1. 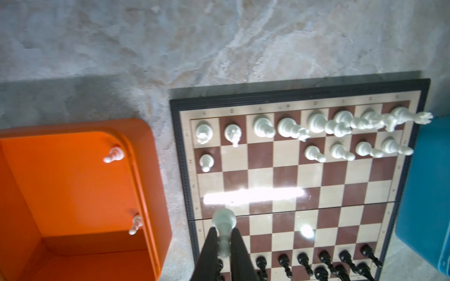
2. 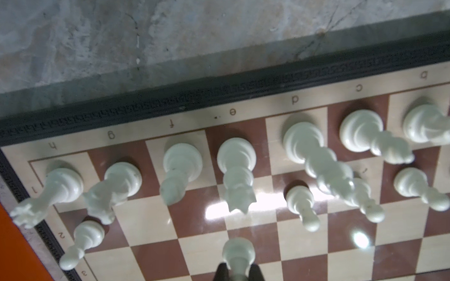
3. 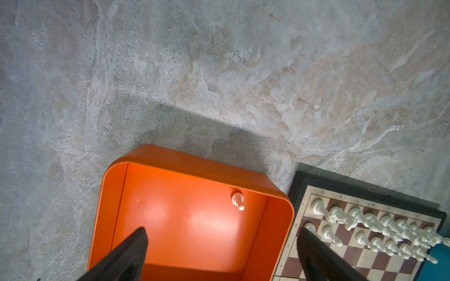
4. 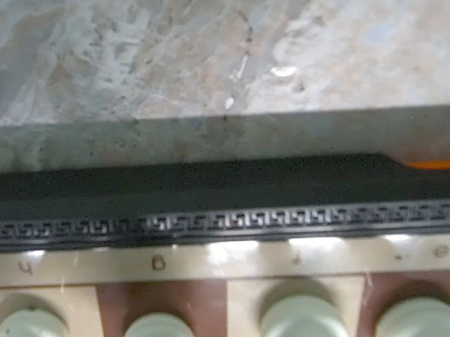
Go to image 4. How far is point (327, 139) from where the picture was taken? 10.6 centimeters
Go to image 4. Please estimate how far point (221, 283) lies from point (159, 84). 4.5 centimeters
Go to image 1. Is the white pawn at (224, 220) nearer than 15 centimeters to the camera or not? Yes
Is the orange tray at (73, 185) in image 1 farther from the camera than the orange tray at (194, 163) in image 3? Yes
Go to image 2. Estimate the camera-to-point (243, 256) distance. 9.3 centimeters
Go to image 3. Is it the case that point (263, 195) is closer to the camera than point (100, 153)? No
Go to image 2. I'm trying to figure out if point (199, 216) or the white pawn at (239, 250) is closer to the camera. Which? The white pawn at (239, 250)
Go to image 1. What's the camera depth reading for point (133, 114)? 18.7 centimeters
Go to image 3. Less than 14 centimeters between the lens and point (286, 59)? No
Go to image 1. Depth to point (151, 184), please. 17.6 centimeters
